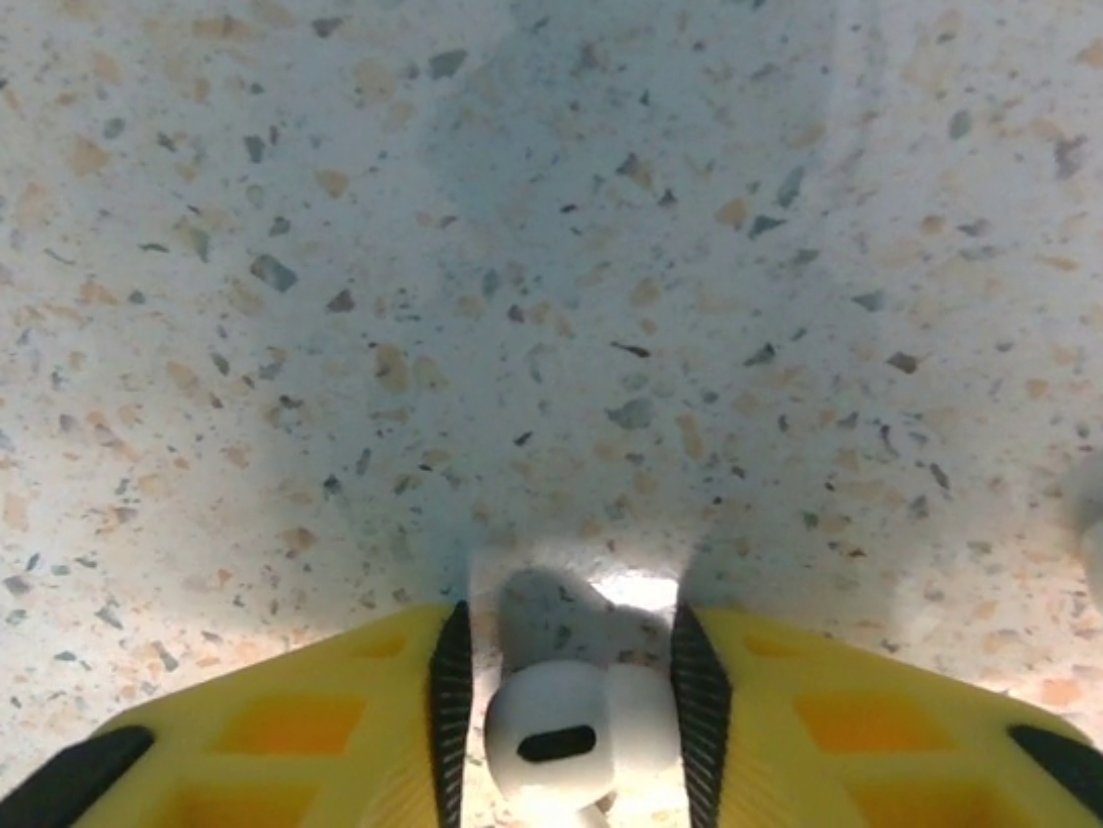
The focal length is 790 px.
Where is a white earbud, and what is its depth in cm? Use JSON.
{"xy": [560, 732], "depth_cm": 8.3}
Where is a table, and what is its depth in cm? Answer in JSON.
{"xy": [520, 162], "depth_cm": 7.6}
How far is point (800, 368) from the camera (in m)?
0.08
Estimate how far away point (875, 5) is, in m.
0.07
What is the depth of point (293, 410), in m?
0.09
